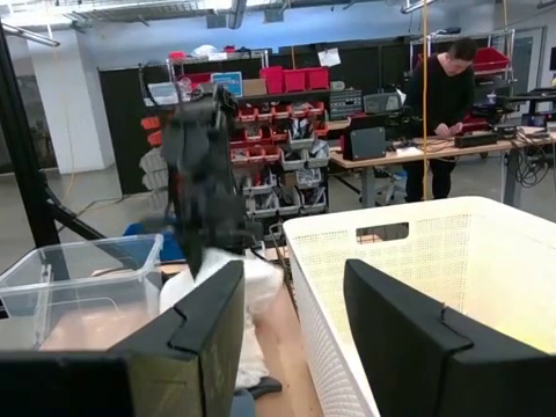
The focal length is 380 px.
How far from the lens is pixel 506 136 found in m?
2.80

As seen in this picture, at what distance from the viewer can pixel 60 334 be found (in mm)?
605

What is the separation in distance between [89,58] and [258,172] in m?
3.99

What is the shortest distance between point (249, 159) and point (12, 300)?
2027mm

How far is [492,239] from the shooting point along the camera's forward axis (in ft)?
1.76

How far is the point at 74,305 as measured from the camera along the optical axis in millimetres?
576

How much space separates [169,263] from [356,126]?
184.9cm

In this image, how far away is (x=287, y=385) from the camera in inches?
20.49

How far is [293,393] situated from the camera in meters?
0.51

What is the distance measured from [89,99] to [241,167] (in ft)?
12.51

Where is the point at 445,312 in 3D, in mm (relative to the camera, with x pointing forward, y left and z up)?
(73, -32, -20)

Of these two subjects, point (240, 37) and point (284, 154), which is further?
point (240, 37)

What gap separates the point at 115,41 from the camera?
16.723 feet

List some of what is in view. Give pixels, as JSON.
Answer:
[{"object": "person", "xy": [450, 80]}]

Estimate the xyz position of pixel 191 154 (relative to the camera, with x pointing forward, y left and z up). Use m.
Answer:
(0.459, 0.107, 0.067)

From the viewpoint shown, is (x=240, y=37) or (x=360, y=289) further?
(x=240, y=37)

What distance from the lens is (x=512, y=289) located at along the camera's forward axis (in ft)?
1.66

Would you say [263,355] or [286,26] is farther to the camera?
[286,26]
